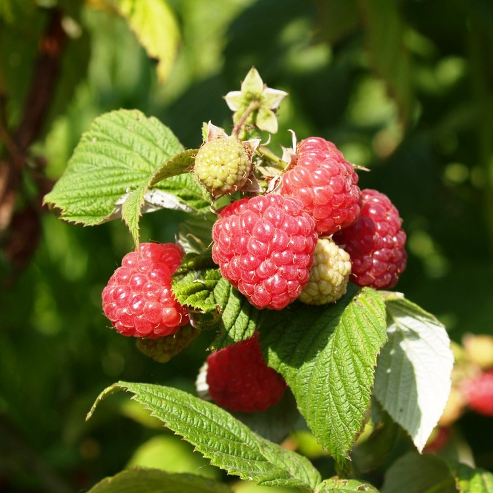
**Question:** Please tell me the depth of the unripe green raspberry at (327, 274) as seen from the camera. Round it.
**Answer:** 19 centimeters

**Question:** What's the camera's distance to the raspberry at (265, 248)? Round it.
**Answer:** 19 centimeters

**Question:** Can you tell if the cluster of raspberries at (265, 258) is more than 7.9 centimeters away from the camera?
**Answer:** Yes

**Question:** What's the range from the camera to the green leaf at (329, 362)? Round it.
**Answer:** 20 centimeters

